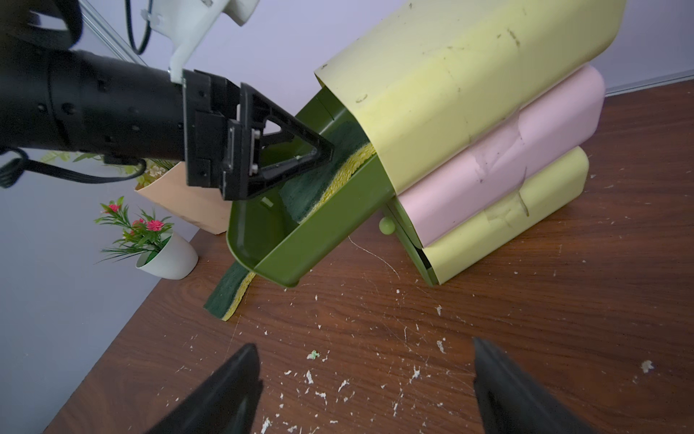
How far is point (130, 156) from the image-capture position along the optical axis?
0.562 ft

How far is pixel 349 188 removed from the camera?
7.04 inches

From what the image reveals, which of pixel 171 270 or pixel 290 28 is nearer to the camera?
pixel 290 28

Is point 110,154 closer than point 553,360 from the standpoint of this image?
Yes

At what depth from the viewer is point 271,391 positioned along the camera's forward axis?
31.7 cm

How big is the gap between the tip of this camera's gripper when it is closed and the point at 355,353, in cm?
23.8

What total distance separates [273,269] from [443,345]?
20.5 centimetres

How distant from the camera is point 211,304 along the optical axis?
0.477 m

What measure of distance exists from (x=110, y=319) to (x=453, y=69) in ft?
2.913

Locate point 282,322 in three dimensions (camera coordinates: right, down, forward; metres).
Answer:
(-0.109, 0.158, 0.384)

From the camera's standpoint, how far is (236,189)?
176 millimetres

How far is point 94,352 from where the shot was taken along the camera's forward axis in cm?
59.3

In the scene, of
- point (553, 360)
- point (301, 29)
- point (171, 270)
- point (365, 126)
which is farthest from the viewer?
point (171, 270)

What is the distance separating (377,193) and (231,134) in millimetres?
110

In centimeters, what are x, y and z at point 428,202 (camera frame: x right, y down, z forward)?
(6.5, -1.0, 20.7)

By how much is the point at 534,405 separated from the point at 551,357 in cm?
22.7

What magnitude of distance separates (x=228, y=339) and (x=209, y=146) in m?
0.352

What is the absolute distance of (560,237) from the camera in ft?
0.941

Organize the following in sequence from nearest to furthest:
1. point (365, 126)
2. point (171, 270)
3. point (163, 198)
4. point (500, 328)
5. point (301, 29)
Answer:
point (365, 126), point (500, 328), point (301, 29), point (163, 198), point (171, 270)

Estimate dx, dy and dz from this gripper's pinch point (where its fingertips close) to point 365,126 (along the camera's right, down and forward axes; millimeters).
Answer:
(8, -104, 64)

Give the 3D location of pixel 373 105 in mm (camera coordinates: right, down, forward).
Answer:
(14, -66, 158)

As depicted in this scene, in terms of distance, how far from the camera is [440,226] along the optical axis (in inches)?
8.99

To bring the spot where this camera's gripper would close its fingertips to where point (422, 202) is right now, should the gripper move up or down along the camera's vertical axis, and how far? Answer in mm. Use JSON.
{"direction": "up", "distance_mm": 60}

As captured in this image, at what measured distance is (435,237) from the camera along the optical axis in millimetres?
237

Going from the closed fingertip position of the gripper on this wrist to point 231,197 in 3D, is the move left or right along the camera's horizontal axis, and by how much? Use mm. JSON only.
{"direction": "left", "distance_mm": 89}

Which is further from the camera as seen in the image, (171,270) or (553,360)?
(171,270)

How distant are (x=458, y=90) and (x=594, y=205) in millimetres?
268
